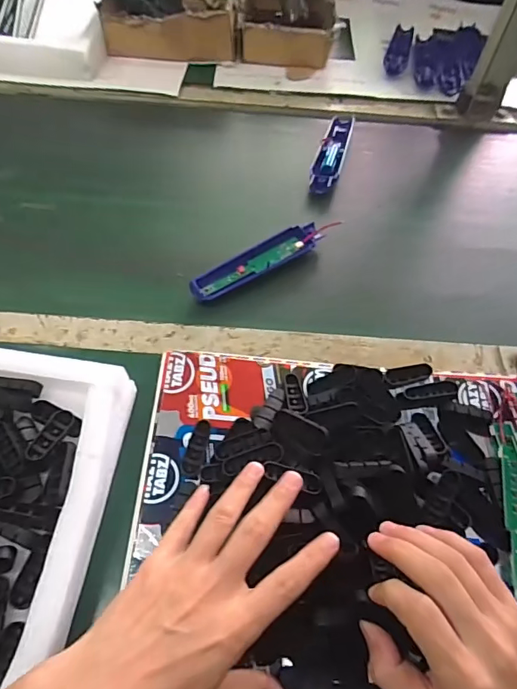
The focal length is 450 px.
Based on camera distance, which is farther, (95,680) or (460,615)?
(460,615)

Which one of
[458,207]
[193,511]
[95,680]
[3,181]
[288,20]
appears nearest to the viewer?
[95,680]

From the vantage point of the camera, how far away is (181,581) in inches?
10.67

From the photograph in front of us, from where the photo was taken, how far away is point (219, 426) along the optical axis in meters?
0.40

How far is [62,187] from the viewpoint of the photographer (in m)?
0.61

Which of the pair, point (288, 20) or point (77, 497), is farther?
point (288, 20)

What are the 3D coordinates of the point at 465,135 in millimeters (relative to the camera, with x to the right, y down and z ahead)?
(334, -337, 733)

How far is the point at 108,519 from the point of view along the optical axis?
0.37 meters

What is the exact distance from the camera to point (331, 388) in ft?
1.36

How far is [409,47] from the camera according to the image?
0.79m

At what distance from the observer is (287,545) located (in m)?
0.31

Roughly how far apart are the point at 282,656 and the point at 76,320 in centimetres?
35.1

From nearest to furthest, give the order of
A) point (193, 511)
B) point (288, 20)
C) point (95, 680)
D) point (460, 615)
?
1. point (95, 680)
2. point (460, 615)
3. point (193, 511)
4. point (288, 20)

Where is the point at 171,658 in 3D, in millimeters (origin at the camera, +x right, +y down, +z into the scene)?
(-47, 169, 244)

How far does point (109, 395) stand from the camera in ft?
1.24

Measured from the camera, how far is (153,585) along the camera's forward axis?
0.27m

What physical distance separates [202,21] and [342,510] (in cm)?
72.8

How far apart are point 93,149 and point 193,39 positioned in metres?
0.24

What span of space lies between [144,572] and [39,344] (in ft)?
0.87

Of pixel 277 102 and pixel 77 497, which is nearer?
pixel 77 497

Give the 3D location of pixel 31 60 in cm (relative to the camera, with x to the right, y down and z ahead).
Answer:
(-34.4, -43.0, 68.6)

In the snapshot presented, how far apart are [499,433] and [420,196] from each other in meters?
0.43

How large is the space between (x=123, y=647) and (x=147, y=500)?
5.01 inches
